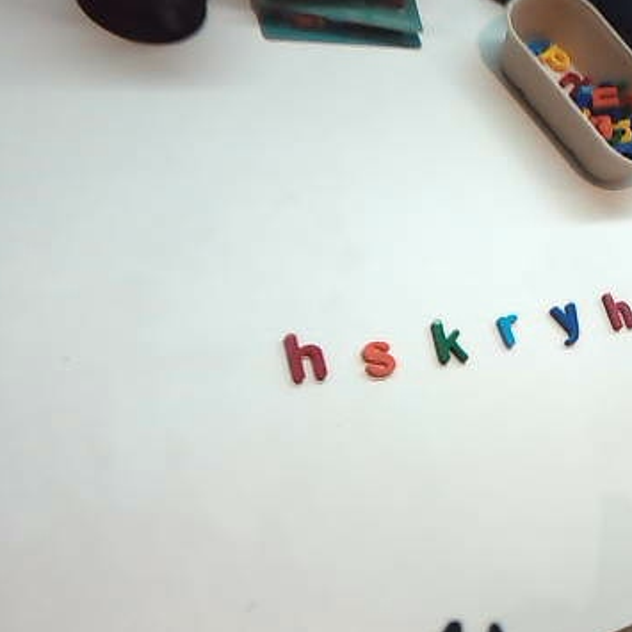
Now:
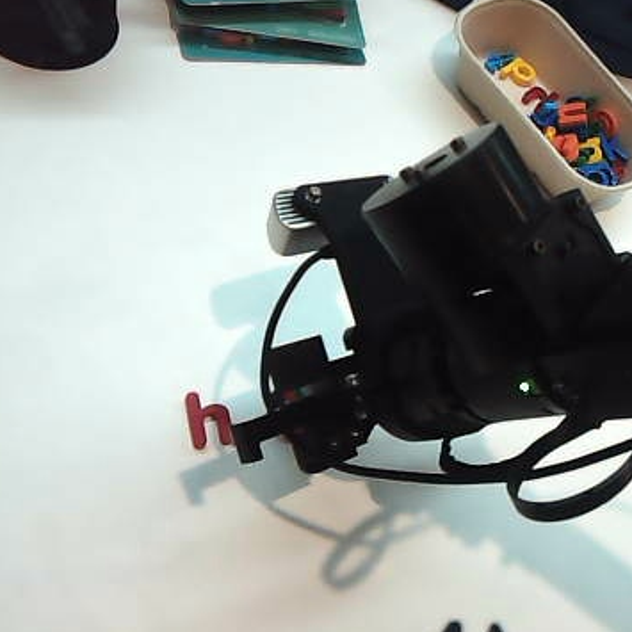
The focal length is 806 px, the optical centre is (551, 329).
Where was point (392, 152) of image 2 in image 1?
[447, 128]
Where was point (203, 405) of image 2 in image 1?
[300, 344]
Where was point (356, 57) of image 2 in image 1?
[413, 41]
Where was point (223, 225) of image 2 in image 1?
[307, 189]
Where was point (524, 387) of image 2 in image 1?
moved
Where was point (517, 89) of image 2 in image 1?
[554, 74]
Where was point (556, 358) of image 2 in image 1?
moved
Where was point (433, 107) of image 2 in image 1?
[479, 89]
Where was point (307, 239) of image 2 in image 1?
moved
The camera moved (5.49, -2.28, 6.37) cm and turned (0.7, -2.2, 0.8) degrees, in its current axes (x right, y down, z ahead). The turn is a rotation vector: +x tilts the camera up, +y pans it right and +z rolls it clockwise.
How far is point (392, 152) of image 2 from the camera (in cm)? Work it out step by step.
Match in image 1: (447, 128)
Lens distortion: small
Corrected for the turn = (447, 128) rotated by (-0.7, 2.2, -0.8) degrees = (476, 141)
Shift in x = 476 - 392 = 84 px
Pixels from centre = 476 - 551 = -75 px
Depth = (focal length * move right - pixels from centre * move ahead) / shift = (806 * 5.49 - (-75) * 6.37) / 84 = (4424.94 - (-477.75)) / 84 = 4902.69 / 84 = 58.4 cm
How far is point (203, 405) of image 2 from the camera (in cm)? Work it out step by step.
Match in image 1: (300, 344)
Lens distortion: small
Corrected for the turn = (300, 344) rotated by (-0.7, 2.2, -0.8) degrees = (334, 357)
Shift in x = 334 - 203 = 131 px
Pixels from centre = 334 - 551 = -217 px
Depth = (focal length * move right - pixels from centre * move ahead) / shift = (806 * 5.49 - (-217) * 6.37) / 131 = (4424.94 - (-1382.29)) / 131 = 5807.23 / 131 = 44.3 cm
